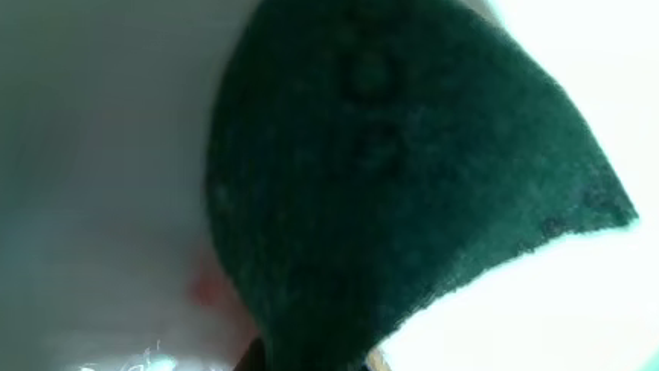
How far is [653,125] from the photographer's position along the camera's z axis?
0.395ft

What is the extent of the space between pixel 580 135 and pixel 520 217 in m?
0.026

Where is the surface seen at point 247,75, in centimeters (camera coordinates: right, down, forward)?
(-1.5, -1.9, 8.7)

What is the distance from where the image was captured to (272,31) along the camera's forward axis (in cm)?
8.6

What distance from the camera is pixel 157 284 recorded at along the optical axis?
0.306ft

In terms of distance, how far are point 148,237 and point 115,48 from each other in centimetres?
3.4

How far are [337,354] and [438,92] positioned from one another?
4.9cm

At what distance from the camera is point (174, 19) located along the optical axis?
0.082 m

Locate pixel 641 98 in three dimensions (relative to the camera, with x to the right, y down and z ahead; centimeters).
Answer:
(7.1, -2.0, 11.7)

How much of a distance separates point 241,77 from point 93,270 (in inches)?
1.80

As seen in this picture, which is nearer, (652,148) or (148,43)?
(148,43)

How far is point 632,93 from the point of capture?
0.116 metres

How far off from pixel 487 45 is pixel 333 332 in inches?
2.36

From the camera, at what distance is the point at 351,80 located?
0.087m

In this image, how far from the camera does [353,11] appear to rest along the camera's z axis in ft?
0.285

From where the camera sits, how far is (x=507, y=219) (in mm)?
97

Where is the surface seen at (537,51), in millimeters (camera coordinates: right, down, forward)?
(44, -28, 107)

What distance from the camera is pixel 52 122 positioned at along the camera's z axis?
84 millimetres

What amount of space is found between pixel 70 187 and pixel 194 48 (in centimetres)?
3.4
